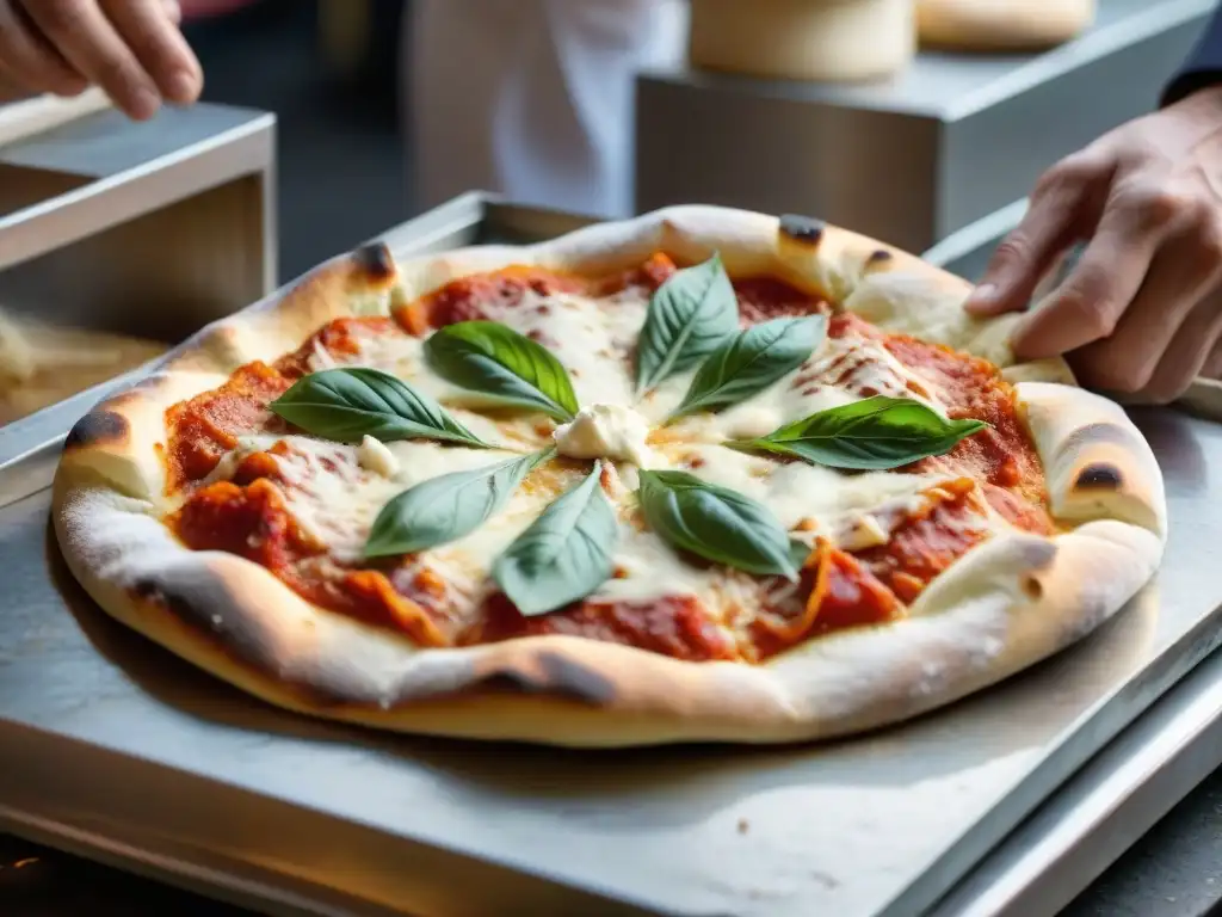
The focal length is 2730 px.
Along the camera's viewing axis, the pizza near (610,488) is 79 cm out.
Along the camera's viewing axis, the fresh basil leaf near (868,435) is 80 cm out.
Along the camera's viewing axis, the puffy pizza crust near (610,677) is 70 cm out.
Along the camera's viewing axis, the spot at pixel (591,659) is 70 cm out.
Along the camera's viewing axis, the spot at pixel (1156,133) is 93 cm out.
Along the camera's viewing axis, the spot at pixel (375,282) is 92 cm out.
